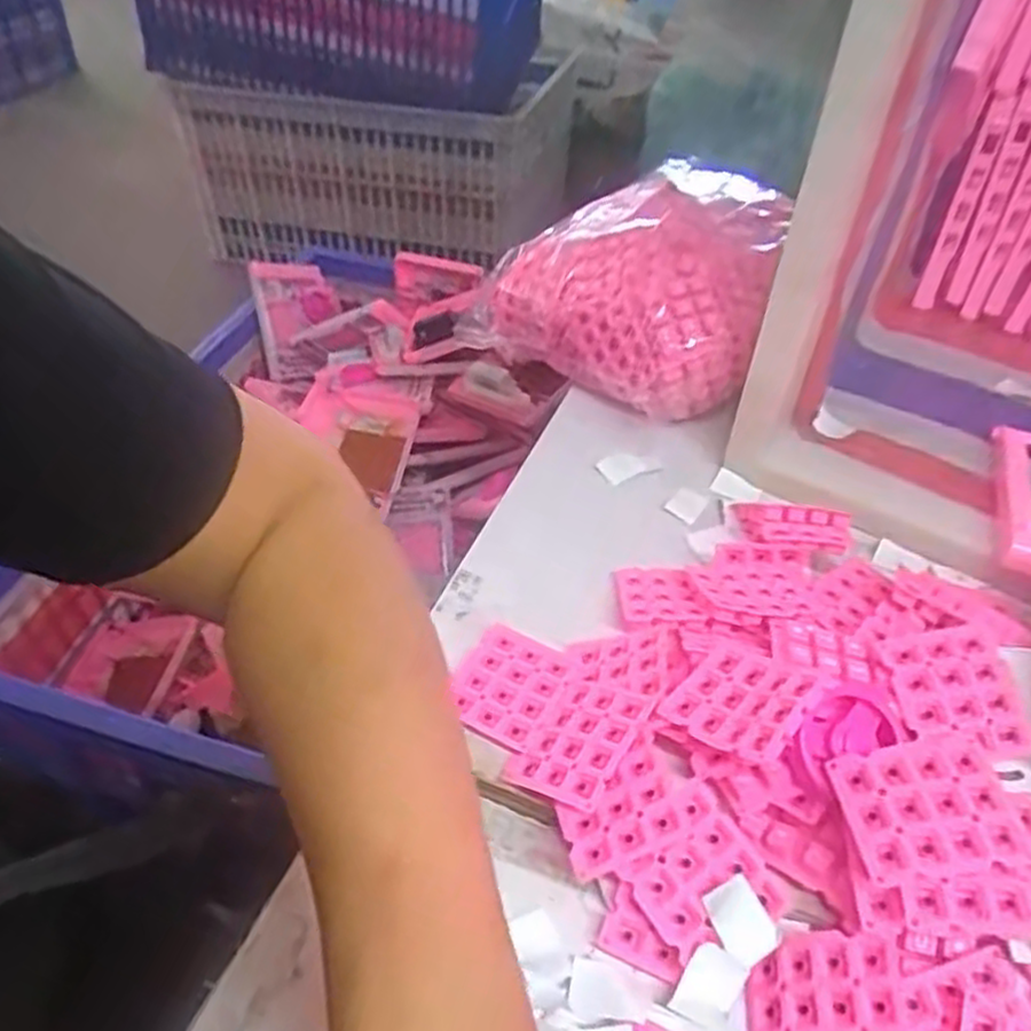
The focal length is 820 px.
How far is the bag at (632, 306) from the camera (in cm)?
60.9
